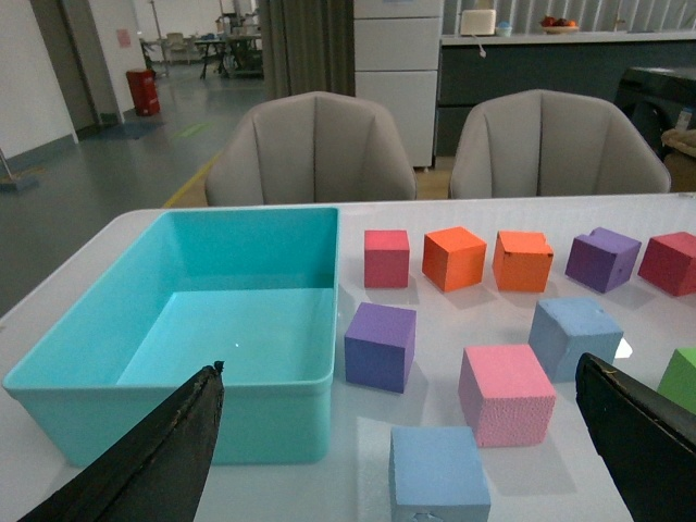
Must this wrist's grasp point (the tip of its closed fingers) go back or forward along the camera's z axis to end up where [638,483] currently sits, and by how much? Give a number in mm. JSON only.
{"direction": "back", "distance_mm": 21}

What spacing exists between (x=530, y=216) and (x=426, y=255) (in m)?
0.31

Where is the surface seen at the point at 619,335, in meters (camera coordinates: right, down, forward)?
(0.255, 0.064, 0.405)

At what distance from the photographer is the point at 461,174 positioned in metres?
0.96

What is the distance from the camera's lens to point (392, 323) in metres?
0.42

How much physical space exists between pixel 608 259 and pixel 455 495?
40.9 centimetres

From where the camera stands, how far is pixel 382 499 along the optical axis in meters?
0.34

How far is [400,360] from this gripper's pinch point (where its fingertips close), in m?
0.31

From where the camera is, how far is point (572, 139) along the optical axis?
1.00m

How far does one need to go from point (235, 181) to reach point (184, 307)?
51.2 centimetres

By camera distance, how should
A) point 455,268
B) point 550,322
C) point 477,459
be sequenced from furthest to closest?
1. point 455,268
2. point 550,322
3. point 477,459

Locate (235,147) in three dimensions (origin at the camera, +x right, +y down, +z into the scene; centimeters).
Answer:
(-26.2, -28.0, 101.0)

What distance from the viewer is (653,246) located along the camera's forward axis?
0.57 meters

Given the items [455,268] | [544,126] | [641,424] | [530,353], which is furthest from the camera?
[544,126]

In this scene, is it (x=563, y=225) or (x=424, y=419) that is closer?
(x=424, y=419)

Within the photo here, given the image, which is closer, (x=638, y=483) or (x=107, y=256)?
(x=638, y=483)

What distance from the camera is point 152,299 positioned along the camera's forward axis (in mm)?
535

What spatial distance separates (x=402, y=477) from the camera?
0.28m

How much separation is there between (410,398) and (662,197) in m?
0.76

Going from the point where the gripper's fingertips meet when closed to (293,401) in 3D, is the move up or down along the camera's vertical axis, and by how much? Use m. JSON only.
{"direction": "down", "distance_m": 0.076}

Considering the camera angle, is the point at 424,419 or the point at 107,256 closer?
the point at 424,419

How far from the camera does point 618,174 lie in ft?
3.16

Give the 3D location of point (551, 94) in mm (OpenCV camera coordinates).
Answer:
(492, -417, 1037)

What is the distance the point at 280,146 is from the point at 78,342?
2.492ft

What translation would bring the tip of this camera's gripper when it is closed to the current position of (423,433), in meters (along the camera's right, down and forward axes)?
(0.046, 0.099, 0.213)

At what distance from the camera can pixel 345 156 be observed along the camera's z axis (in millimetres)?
1022

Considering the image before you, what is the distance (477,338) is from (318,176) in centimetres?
67.3
